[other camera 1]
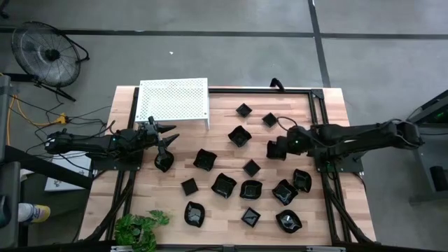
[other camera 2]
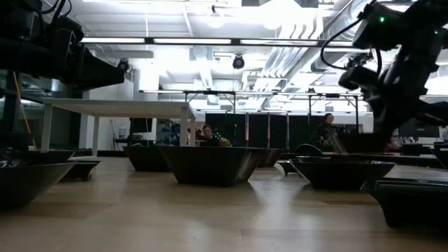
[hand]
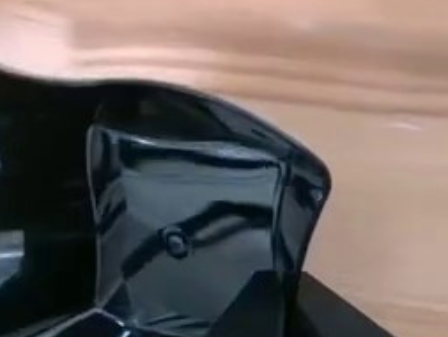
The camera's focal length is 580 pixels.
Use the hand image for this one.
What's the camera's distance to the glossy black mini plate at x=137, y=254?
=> Maybe 13.4 cm.
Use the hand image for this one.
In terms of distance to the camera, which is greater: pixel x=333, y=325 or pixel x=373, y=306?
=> Pixel x=373, y=306 is farther.
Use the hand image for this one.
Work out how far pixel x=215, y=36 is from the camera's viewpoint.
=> Approximately 16.0 cm.
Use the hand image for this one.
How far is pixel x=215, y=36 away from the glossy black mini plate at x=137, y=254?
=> approx 6.4 cm
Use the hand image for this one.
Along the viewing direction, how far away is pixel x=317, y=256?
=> Roughly 16.1 cm from the viewpoint.
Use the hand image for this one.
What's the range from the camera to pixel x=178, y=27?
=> Somewhere near 16.4 cm.
